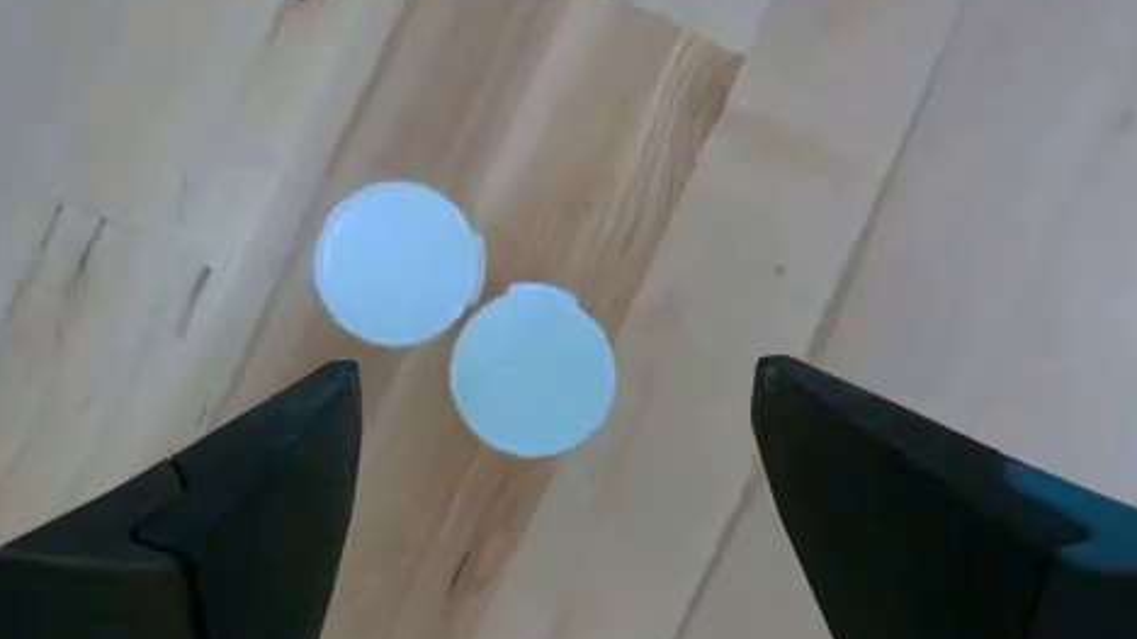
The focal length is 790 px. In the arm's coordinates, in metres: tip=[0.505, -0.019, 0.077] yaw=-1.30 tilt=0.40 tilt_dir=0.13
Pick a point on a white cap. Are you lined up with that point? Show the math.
White cap: at (535, 351)
Going straight down, the gripper lands at: (544, 382)
Gap right in the picture: about -0.002 m
Gap up in the picture: about 0.005 m
Picture right, in the arm's axes = (cos(yaw), sin(yaw)) = (cos(-1.30), sin(-1.30)) = (0.267, -0.964)
Picture up, in the arm's axes = (-sin(yaw), cos(yaw)) = (0.964, 0.267)
Move = gap right * picture right + gap up * picture up = -0.002 * (0.267, -0.964) + 0.005 * (0.964, 0.267) = (0.004, 0.003) m
New position = tip + move = (0.505, -0.019) + (0.004, 0.003) = (0.509, -0.016) m
Distance to move = sqrt(0.004^2 + 0.003^2) = 0.005 m
Lined up (within 0.02 m)? 0.005 < 0.02, so yes
